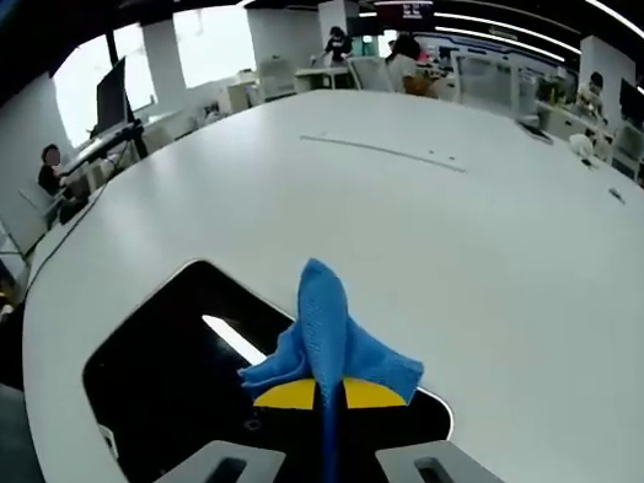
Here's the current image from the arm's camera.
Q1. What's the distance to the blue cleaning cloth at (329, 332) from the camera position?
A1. 0.109 m

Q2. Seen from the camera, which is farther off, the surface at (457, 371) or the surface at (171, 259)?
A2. the surface at (171, 259)

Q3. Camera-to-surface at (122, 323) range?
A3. 0.159 m

